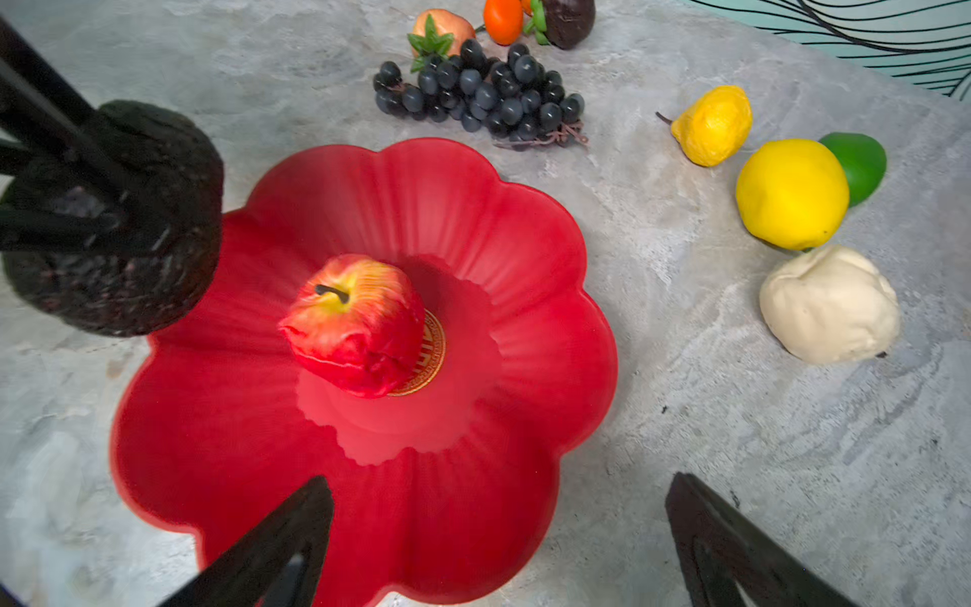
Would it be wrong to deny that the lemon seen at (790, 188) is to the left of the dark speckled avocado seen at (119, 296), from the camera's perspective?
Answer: no
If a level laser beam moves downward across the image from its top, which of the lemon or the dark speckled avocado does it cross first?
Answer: the lemon
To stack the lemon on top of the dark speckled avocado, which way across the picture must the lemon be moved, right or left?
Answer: left
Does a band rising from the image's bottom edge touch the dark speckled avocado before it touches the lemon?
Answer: yes
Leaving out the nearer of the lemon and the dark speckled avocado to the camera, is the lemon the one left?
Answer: yes
